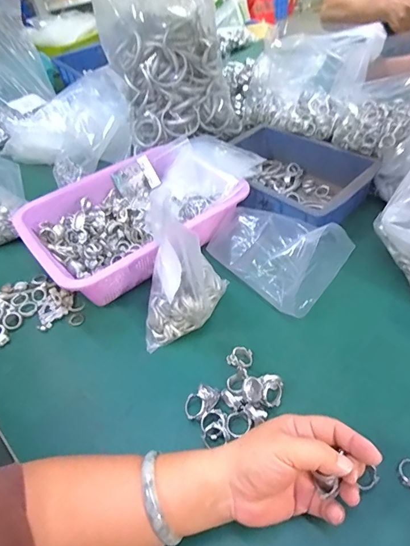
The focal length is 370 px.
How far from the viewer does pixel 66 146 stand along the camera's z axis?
2.459 feet

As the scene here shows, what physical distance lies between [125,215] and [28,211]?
0.462ft

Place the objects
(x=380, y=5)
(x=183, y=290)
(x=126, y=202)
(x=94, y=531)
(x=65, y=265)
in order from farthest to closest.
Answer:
1. (x=380, y=5)
2. (x=126, y=202)
3. (x=65, y=265)
4. (x=183, y=290)
5. (x=94, y=531)

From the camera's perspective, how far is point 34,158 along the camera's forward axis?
789mm

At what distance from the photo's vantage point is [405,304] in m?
0.458

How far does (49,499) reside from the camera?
0.293 metres

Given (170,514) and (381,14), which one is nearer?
(170,514)

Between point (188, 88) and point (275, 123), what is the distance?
6.82 inches

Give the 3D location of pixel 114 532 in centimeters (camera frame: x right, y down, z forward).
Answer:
(-6.8, 19.5, 28.6)

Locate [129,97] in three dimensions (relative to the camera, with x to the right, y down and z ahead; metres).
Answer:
(-0.136, -0.318, 0.663)

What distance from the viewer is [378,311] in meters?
0.459

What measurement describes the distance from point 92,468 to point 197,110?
586mm

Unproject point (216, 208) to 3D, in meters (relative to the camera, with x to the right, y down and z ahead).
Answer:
(0.016, -0.090, 0.510)

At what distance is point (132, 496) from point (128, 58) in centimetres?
67.4

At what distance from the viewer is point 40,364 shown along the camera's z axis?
453 millimetres

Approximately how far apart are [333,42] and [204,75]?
0.219m

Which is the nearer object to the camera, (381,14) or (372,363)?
(372,363)

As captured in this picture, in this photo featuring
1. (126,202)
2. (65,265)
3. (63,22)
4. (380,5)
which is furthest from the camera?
(63,22)

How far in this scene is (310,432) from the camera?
305mm

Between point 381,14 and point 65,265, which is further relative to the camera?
point 381,14

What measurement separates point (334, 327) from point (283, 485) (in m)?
0.223

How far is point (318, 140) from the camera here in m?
0.634

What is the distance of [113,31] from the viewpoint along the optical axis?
2.091 ft
